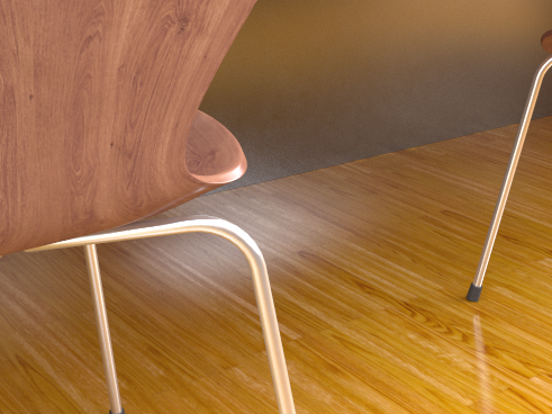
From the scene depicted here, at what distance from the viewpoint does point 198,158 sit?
30.0 inches

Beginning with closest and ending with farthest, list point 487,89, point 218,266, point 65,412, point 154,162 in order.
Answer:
point 154,162
point 65,412
point 218,266
point 487,89

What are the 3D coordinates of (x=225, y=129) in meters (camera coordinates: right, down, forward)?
(-0.04, -0.06, 0.78)

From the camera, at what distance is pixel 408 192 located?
184 cm

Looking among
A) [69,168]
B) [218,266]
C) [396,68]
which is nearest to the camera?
[69,168]

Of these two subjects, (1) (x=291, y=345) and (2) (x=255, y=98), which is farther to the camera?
(2) (x=255, y=98)

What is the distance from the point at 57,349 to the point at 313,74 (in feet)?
2.70

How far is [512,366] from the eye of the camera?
4.12 ft

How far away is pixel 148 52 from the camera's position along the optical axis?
0.59m

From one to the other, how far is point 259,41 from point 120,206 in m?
1.18

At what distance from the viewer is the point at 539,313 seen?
139 centimetres

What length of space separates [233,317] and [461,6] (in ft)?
3.31

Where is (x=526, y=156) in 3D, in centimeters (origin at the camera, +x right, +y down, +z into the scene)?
(51, -10, 205)

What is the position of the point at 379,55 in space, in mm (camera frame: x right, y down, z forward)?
(204, -299, 1965)

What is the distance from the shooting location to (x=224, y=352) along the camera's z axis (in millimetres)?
1267

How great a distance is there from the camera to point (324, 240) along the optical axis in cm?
162

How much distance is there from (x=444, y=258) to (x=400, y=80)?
22.4 inches

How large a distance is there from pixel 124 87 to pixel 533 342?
34.2 inches

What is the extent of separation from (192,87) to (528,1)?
171 centimetres

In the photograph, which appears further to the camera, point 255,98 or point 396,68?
point 396,68

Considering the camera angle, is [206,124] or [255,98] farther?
[255,98]

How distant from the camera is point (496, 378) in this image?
1.23 m

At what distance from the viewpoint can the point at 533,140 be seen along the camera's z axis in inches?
85.4
